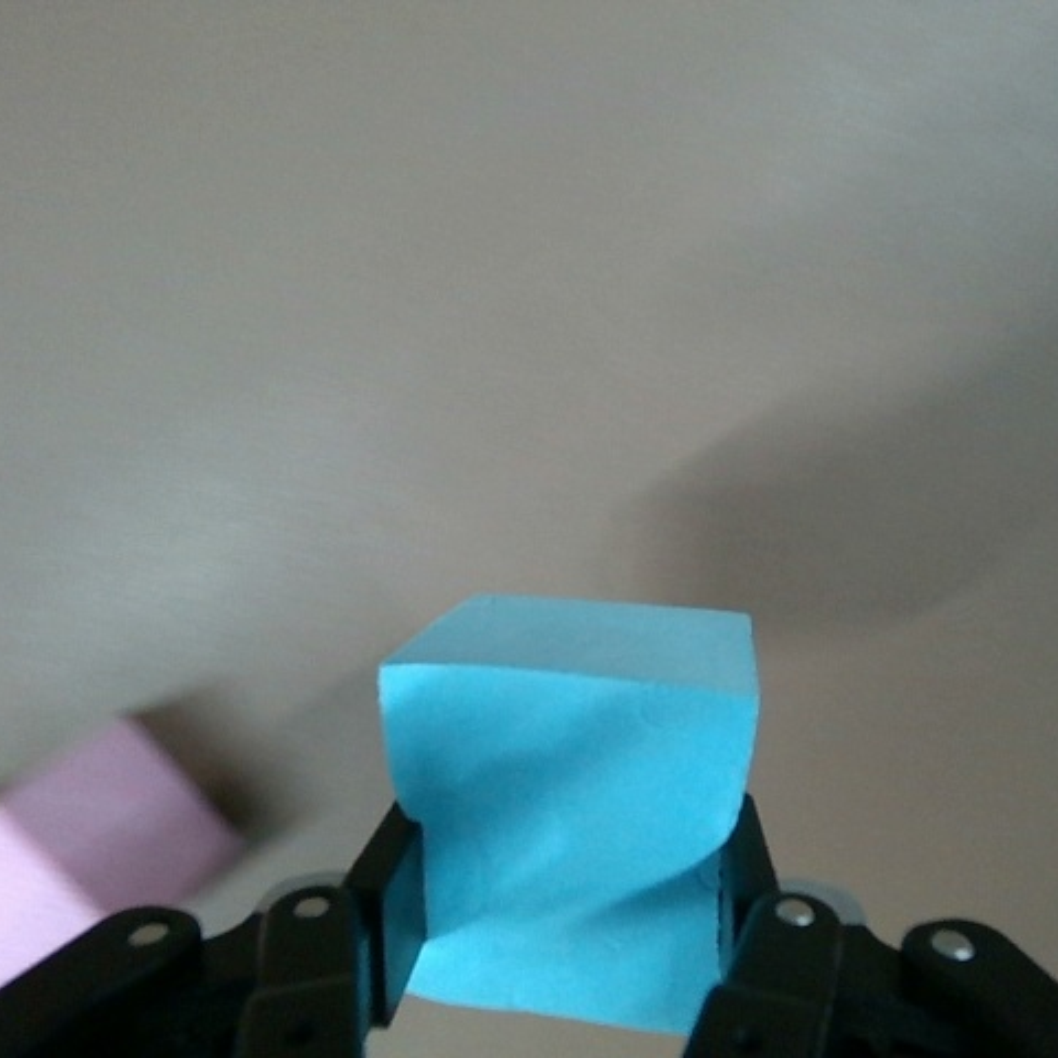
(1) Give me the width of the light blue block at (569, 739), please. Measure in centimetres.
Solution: Somewhere near 5.4 centimetres.
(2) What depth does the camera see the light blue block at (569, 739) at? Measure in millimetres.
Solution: About 134 millimetres from the camera.
